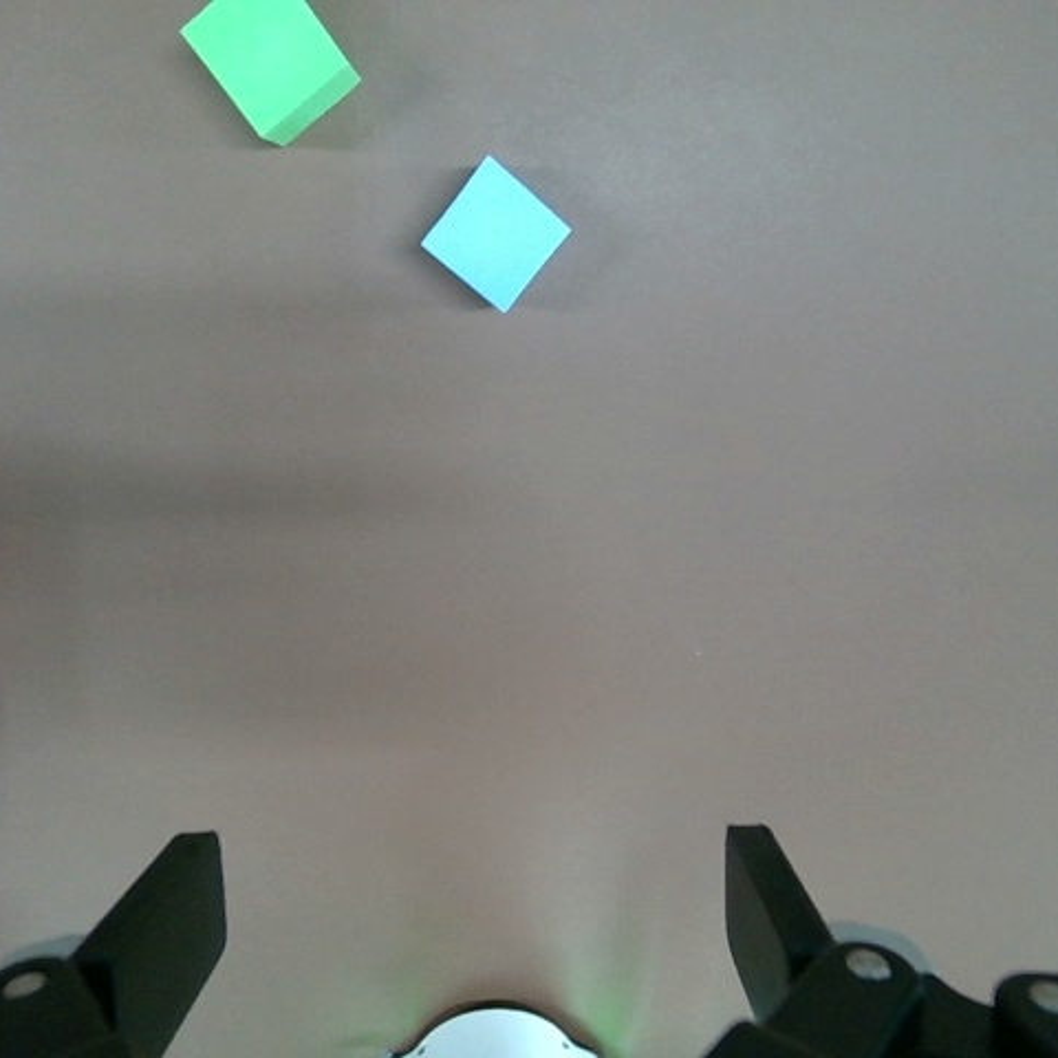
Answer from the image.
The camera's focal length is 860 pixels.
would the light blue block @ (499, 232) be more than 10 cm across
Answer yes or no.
No
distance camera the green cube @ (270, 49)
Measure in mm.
I'd estimate 429 mm.
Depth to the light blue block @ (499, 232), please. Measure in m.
Around 0.468 m.
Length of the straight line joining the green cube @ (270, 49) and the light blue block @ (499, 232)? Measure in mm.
Just about 145 mm.
